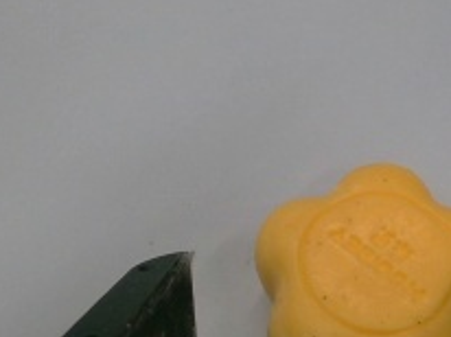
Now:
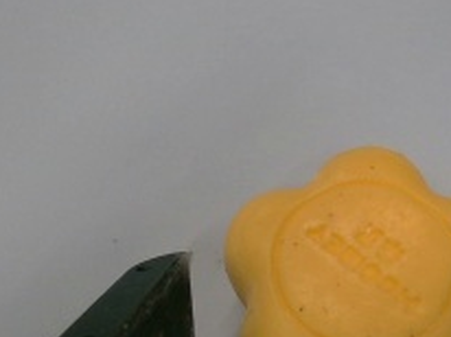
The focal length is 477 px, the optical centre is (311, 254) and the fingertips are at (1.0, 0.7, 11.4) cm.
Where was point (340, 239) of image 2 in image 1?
[358, 240]
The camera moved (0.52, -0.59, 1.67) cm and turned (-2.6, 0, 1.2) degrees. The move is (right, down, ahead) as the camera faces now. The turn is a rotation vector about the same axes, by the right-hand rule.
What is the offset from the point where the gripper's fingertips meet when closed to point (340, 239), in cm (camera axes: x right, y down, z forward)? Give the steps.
Match in image 1: (358, 240)
Lens distortion: small
Corrected for the turn = (358, 240) rotated by (2.6, 0, -1.2) degrees = (358, 217)
Parallax in y = 217 - 239 = -22 px
Pixels from centre = 217 - 254 = -37 px
Depth = (focal length * move down - pixels from centre * move ahead) / parallax = (477 * (-0.59) - (-37) * 1.67) / (-22) = (-281.43 - (-61.79)) / (-22) = -219.64 / (-22) = 10.0 cm
Right of the camera = (x - centre x) * depth / focal length = (340 - 311) * 10.0 / 477 = 0.6 cm
Down from the camera = (y - centre y) * depth / focal length = (239 - 254) * 10.0 / 477 = -0.3 cm
Offset = (right, down, depth) - fingertips = (0.6, -0.3, 10.0) - (1.0, 0.7, 11.4) = (-0.4, -1.0, -1.4) cm
Would closing now pinch that exact spot? maybe
